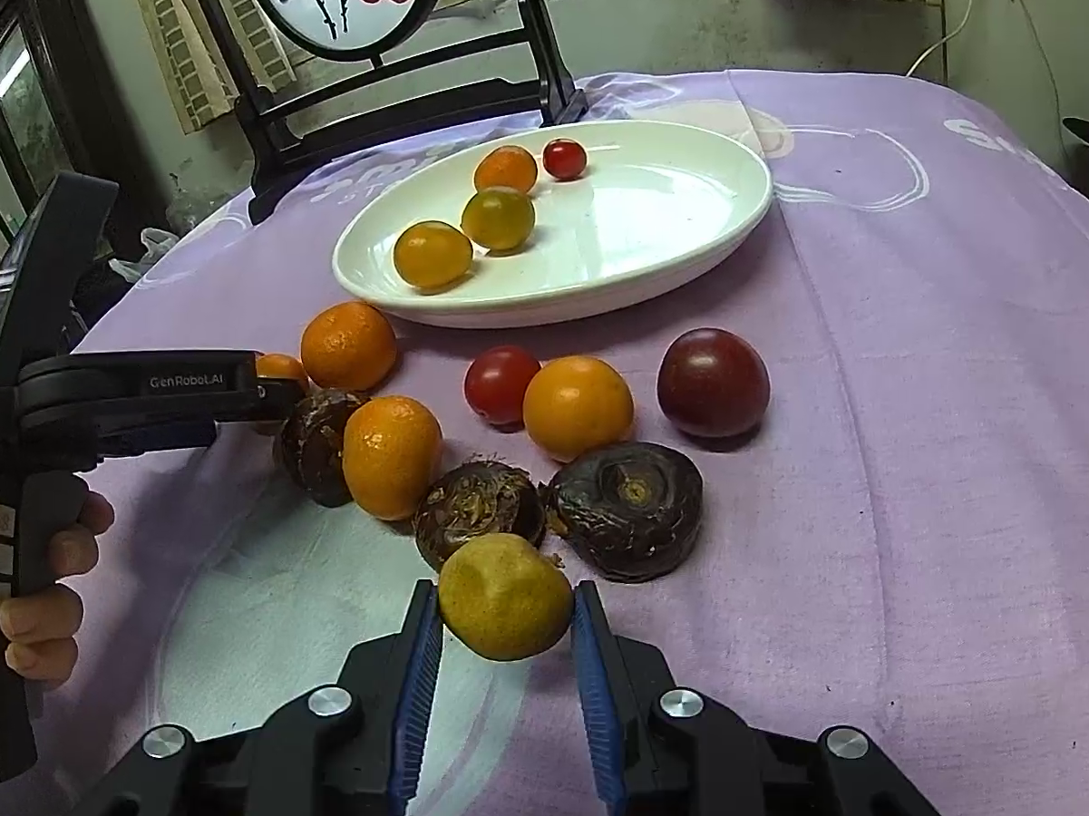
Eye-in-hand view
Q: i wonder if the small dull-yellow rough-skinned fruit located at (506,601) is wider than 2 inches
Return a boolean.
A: false
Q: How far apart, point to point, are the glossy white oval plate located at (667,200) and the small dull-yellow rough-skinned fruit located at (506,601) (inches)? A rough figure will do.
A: 11 inches
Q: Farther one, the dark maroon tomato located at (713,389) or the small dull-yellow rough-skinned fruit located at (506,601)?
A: the dark maroon tomato
